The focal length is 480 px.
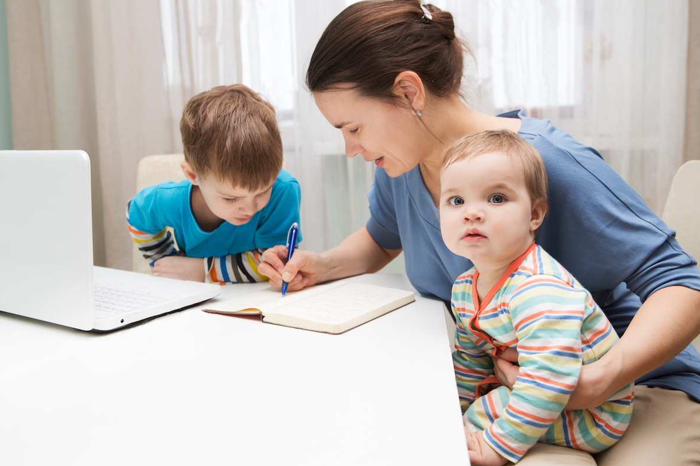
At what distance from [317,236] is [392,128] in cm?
122

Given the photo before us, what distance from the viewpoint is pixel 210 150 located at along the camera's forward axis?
1078 mm

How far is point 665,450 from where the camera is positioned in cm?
67

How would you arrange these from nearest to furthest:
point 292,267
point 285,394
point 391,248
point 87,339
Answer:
point 285,394
point 87,339
point 292,267
point 391,248

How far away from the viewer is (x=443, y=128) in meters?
0.99

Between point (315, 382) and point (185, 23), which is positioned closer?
point (315, 382)

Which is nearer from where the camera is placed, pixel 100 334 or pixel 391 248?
pixel 100 334

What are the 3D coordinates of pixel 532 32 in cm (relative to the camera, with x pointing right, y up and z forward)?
(67, 74, 178)

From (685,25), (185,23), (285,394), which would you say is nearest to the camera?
(285,394)

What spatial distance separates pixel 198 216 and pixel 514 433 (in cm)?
98

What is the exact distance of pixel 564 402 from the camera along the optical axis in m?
0.60

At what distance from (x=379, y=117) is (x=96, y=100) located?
5.99 feet

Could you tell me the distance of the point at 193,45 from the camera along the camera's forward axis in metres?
2.13

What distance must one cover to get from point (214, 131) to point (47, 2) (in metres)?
1.81

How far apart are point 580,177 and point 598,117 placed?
3.95 feet

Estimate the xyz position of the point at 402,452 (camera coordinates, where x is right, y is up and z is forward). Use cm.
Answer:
(5, -20, 44)

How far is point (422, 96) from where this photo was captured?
940 millimetres

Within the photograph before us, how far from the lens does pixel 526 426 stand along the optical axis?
594mm

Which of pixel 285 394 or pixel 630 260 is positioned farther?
pixel 630 260

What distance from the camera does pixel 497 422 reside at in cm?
62

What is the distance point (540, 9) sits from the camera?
176 centimetres

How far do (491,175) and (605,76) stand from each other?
1.39 m

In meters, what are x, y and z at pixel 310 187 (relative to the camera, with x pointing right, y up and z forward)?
(-0.17, 0.20, 2.10)
